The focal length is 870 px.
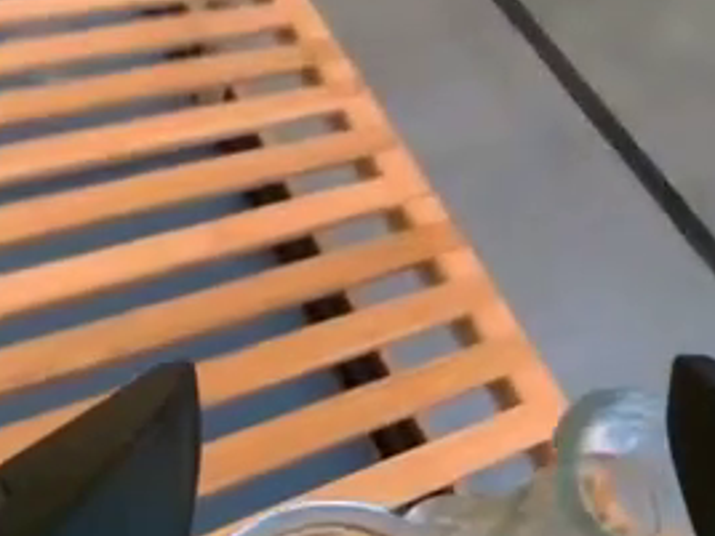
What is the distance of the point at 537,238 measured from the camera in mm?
1647

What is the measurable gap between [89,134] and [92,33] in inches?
2.21

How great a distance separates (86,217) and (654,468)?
8.56 inches

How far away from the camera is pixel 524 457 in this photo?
30.5 cm

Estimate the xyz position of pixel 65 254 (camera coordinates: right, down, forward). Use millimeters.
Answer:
(-108, -5, 317)

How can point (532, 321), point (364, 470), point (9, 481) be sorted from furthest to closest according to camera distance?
point (532, 321)
point (364, 470)
point (9, 481)

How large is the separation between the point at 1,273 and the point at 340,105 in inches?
5.97

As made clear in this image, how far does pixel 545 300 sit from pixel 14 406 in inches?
53.38

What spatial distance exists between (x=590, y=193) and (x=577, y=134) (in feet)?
0.525

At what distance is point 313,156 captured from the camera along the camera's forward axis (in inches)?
13.87

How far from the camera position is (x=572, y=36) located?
6.664ft

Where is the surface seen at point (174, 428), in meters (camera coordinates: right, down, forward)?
(-0.020, 0.017, 0.092)

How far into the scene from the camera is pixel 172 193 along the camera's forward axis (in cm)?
32.2

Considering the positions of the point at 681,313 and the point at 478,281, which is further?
the point at 681,313

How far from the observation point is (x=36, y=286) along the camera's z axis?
289 mm

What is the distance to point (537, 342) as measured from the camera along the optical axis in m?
1.515

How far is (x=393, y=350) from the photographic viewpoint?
0.319 metres

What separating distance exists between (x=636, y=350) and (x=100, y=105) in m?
1.374

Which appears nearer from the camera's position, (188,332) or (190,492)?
(190,492)

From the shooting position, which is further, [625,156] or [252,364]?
[625,156]

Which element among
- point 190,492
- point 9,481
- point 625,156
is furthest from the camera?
point 625,156

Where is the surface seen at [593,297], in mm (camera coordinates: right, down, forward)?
(432, 53, 1600)

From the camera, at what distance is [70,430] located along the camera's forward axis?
83 mm
